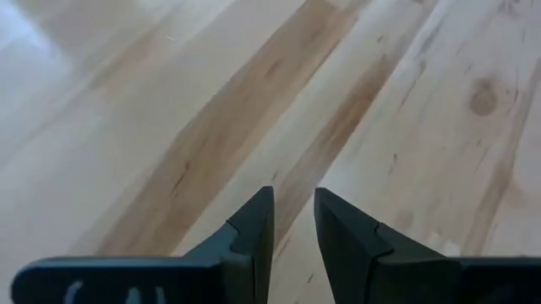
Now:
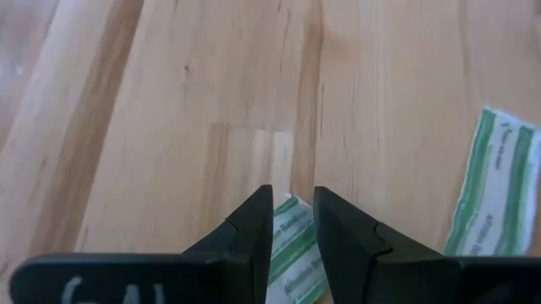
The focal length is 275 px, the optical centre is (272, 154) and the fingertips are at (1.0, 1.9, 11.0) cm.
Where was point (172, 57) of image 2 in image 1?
[387, 142]
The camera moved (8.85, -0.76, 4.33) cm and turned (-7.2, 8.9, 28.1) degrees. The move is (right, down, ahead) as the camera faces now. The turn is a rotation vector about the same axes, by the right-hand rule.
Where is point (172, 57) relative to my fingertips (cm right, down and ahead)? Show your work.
Match in image 1: (387, 142)
Lens distortion: small
With the camera's turn undone = (387, 142) rotated by (7.2, -8.9, -28.1) degrees = (317, 68)
Shift in x = 317 - 172 = 145 px
Pixels from centre = 317 - 272 = 45 px
Depth = (focal length * move right - pixels from centre * move ahead) / shift = (275 * 8.85 - 45 * 4.33) / 145 = (2433.75 - 194.85) / 145 = 2238.9 / 145 = 15.4 cm
Right of the camera = (x - centre x) * depth / focal length = (172 - 272) * 15.4 / 275 = -5.6 cm
Down from the camera = (y - centre y) * depth / focal length = (57 - 154) * 15.4 / 275 = -5.4 cm
From the fingertips = (right, down, depth) - fingertips = (-5.6, -5.4, 15.4) - (1.0, 1.9, 11.0) = (-6.6, -7.3, 4.4) cm
Is that point where the fingertips would close? no
